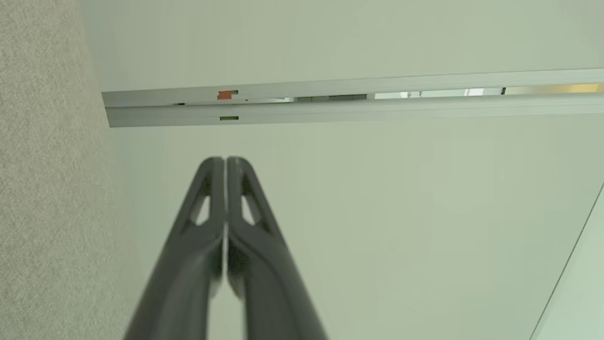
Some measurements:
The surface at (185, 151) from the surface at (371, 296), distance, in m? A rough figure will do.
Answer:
0.62 meters
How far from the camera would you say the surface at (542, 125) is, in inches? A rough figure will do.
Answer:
36 inches
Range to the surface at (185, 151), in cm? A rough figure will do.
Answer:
80 centimeters
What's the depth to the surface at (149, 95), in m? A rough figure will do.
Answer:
0.72 meters
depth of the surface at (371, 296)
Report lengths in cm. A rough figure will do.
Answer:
113 centimeters
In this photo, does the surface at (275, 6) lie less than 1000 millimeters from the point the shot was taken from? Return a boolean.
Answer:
true
